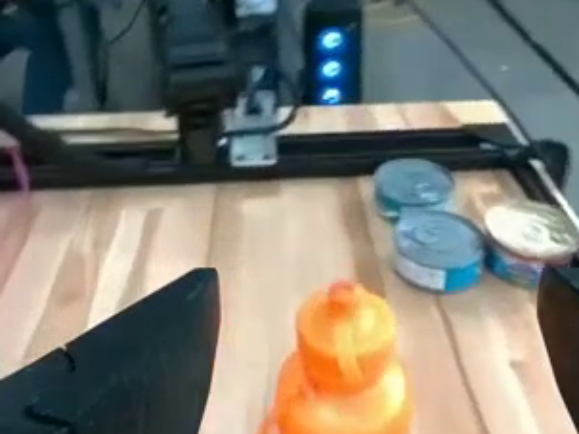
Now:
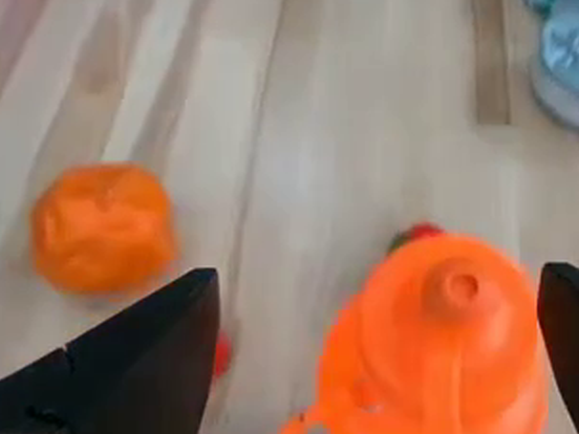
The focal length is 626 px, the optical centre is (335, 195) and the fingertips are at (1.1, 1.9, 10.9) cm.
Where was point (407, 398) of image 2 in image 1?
[332, 359]
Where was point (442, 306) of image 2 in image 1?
[337, 300]
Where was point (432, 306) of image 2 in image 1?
[333, 304]
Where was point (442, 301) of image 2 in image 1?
[337, 297]
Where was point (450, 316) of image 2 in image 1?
[345, 306]
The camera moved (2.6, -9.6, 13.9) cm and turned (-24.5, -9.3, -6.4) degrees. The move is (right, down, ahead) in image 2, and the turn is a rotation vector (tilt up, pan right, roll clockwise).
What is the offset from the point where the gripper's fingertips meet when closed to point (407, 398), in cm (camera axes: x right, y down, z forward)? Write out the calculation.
In image 1: (332, 359)
Lens distortion: small
With the camera's turn undone = (332, 359) rotated by (24.5, 9.3, 6.4) degrees = (432, 91)
Shift in y = 91 - 398 = -307 px
Pixels from centre = 91 - 195 = -104 px
Depth = (focal length · move down - pixels from centre · move ahead) / shift = (626 · (-9.6) - (-104) · 13.9) / (-307) = (-6009.6 - (-1445.6)) / (-307) = -4564 / (-307) = 14.9 cm
Right of the camera = (x - centre x) · depth / focal length = (407 - 335) · 14.9 / 626 = 1.7 cm
Down from the camera = (y - centre y) · depth / focal length = (398 - 195) · 14.9 / 626 = 4.8 cm
From the fingertips = (right, down, depth) - fingertips = (1.7, 4.8, 14.9) - (1.1, 1.9, 10.9) = (0.6, 2.9, 4.0) cm
Is that point where the fingertips would close? no
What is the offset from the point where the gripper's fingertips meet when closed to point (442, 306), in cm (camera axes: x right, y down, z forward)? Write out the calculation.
In image 1: (337, 300)
Lens distortion: small
With the camera's turn undone = (337, 300) rotated by (24.5, 9.3, 6.4) degrees = (445, 33)
Shift in y = 33 - 306 = -273 px
Pixels from centre = 33 - 195 = -162 px
Depth = (focal length · move down - pixels from centre · move ahead) / shift = (626 · (-9.6) - (-162) · 13.9) / (-273) = (-6009.6 - (-2251.8)) / (-273) = -3757.8 / (-273) = 13.8 cm
Right of the camera = (x - centre x) · depth / focal length = (442 - 335) · 13.8 / 626 = 2.4 cm
Down from the camera = (y - centre y) · depth / focal length = (306 - 195) · 13.8 / 626 = 2.4 cm
From the fingertips = (right, down, depth) - fingertips = (2.4, 2.4, 13.8) - (1.1, 1.9, 10.9) = (1.3, 0.5, 2.9) cm
Is that point where the fingertips would close? no
